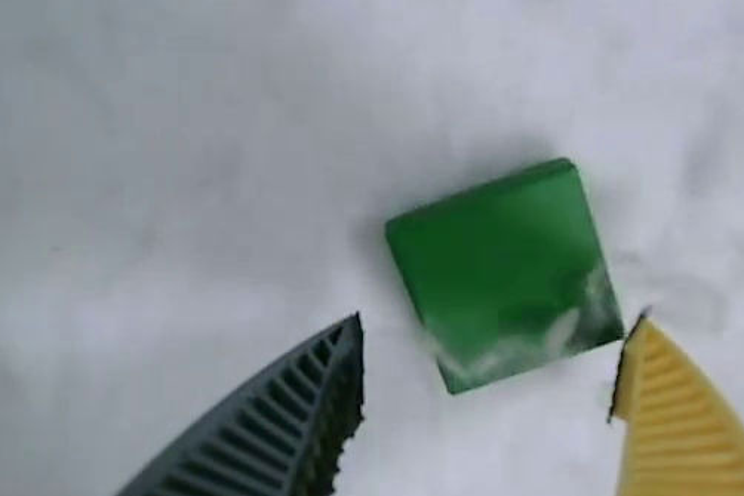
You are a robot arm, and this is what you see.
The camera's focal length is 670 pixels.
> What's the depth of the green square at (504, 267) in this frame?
12.0cm.
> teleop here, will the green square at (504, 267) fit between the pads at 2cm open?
No.
